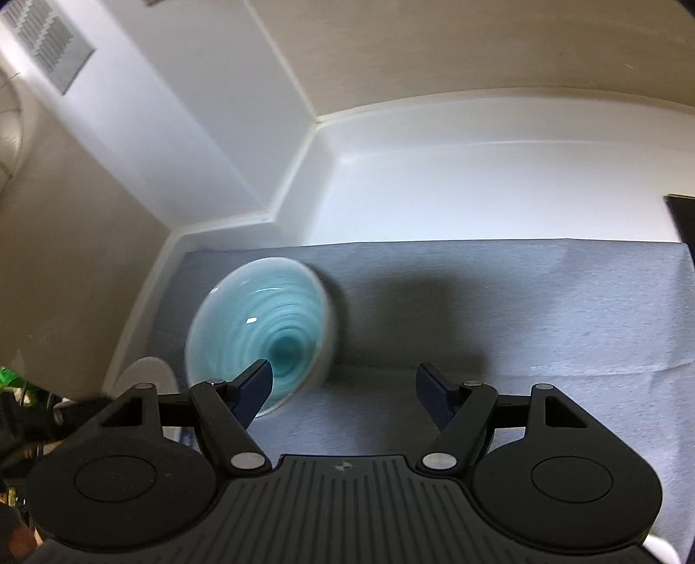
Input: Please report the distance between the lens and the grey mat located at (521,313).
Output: roughly 18.6 cm
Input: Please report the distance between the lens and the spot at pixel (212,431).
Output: roughly 6.7 cm
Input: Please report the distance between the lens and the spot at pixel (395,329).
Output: roughly 21.9 cm
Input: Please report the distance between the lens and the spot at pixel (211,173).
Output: roughly 26.3 cm
